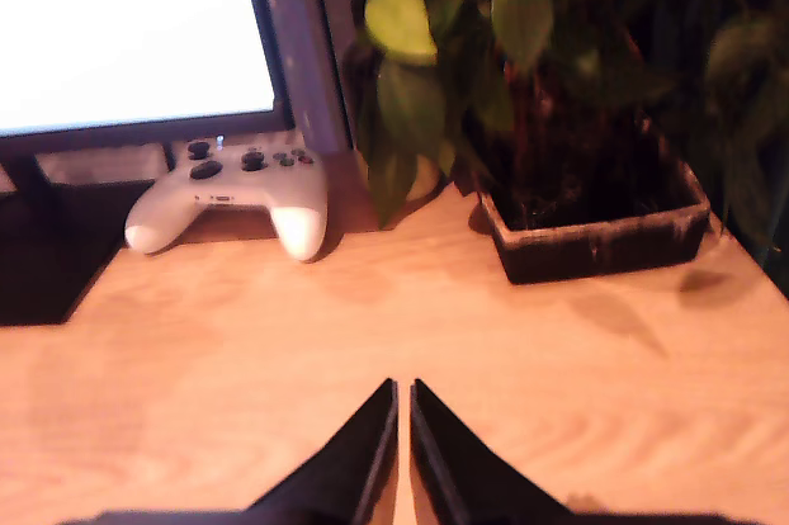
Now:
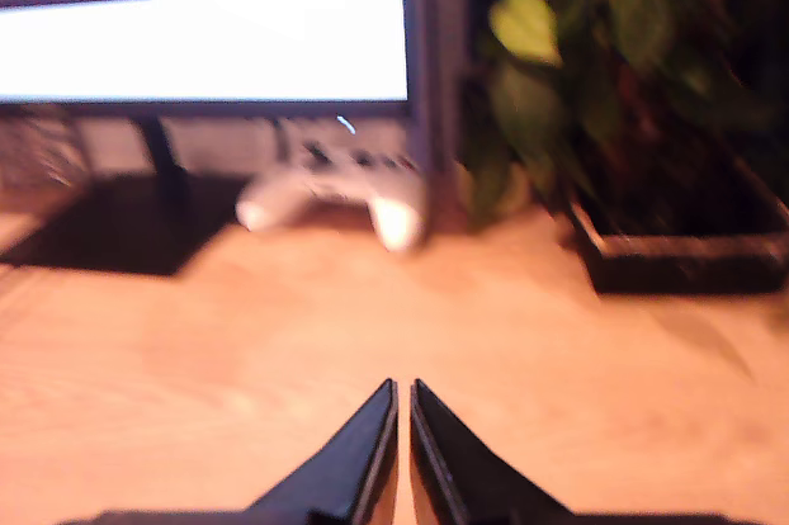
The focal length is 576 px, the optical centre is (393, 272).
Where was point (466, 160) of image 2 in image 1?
[363, 150]
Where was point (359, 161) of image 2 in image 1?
[252, 162]
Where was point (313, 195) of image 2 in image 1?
[205, 204]
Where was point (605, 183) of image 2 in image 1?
[509, 162]
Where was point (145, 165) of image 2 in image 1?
[10, 187]
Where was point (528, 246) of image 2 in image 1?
[440, 235]
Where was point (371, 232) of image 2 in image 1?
[272, 237]
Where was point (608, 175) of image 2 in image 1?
[511, 154]
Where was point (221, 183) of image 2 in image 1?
[102, 195]
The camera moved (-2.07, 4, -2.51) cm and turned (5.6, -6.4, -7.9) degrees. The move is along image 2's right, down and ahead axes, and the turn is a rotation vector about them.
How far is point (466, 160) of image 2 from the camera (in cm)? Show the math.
Match in image 1: (363, 150)
Lens distortion: small
Corrected for the turn = (363, 150) rotated by (-5.6, 6.4, 7.9) degrees = (440, 209)
Parallax in y = 209 − 160 = 49 px
Pixels from centre = 209 − 272 = -63 px
Depth = (focal length × move down − pixels from centre × move ahead) / parallax = (576 × 4 − (-63) × (-2.51)) / 49 = (2304 − 158.13) / 49 = 2145.87 / 49 = 43.8 cm
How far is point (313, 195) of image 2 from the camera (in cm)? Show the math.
Match in image 1: (205, 204)
Lens distortion: small
Corrected for the turn = (205, 204) rotated by (-5.6, 6.4, 7.9) degrees = (282, 242)
Parallax in y = 242 − 195 = 47 px
Pixels from centre = 242 − 272 = -30 px
Depth = (focal length × move down − pixels from centre × move ahead) / parallax = (576 × 4 − (-30) × (-2.51)) / 47 = (2304 − 75.3) / 47 = 2228.7 / 47 = 47.4 cm
